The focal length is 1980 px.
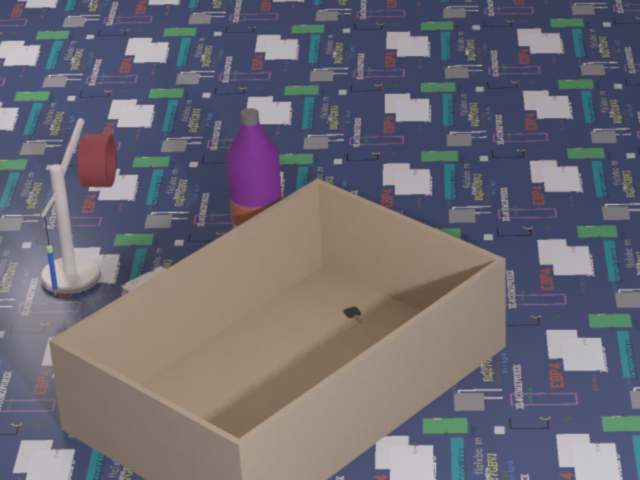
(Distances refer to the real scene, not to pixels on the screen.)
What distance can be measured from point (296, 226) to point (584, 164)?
64.4 cm

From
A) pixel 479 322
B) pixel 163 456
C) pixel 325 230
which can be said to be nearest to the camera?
pixel 163 456

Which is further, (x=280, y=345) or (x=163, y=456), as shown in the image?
(x=280, y=345)

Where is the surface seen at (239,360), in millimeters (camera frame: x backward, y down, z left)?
(-3190, 194, 130)

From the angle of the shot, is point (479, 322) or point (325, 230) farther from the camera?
point (325, 230)

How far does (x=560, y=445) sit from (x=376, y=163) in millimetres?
897

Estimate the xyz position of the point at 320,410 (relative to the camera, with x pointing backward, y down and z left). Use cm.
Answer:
(-285.8, 24.6, -0.1)

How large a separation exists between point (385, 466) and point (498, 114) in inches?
42.98

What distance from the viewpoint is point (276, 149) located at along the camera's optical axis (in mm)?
3284

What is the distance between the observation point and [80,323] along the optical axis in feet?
9.859

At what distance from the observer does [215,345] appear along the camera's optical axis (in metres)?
3.228

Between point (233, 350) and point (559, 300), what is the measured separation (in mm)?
552

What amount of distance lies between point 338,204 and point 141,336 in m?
0.425

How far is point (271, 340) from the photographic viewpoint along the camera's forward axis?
323.2 centimetres

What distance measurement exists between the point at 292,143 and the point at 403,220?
618mm

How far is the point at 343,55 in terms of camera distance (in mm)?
4081

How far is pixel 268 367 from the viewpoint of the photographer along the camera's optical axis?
3.170 metres

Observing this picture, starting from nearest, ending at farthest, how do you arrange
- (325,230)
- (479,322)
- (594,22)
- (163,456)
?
(163,456), (479,322), (325,230), (594,22)

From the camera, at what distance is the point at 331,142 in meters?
3.778

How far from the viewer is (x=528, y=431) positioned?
3.005m

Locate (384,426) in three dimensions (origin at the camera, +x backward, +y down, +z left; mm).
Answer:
(-3001, 283, -98)

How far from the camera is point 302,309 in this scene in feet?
10.838

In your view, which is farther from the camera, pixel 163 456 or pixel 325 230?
pixel 325 230
